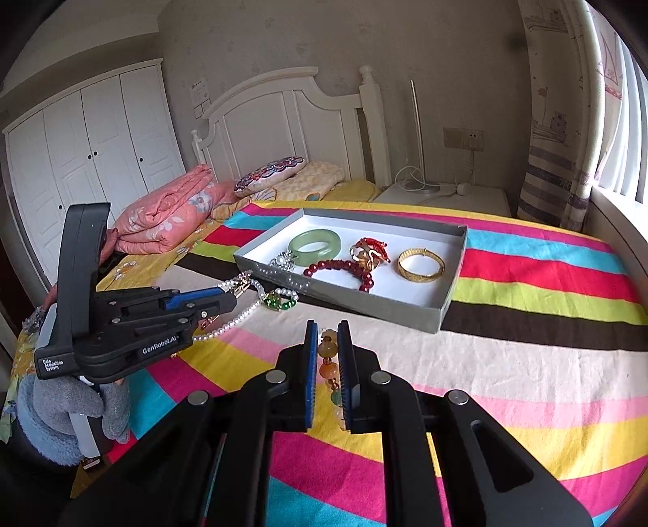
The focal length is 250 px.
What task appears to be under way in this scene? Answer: Sorting jewellery into a tray
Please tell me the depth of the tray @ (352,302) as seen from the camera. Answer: 24.7 cm.
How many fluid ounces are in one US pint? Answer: 16 fluid ounces
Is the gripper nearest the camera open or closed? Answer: Its jaws are nearly closed, with only a narrow gap between them.
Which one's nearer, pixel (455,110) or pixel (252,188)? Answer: Closer: pixel (455,110)
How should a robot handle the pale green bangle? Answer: Grip it gently and avoid dropping or knocking it, as it may be brittle.
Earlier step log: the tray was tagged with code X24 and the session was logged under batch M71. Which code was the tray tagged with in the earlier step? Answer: The tray was tagged with code X24.
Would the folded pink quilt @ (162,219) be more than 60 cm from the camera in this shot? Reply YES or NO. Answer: YES
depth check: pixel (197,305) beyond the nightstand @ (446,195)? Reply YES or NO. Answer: NO
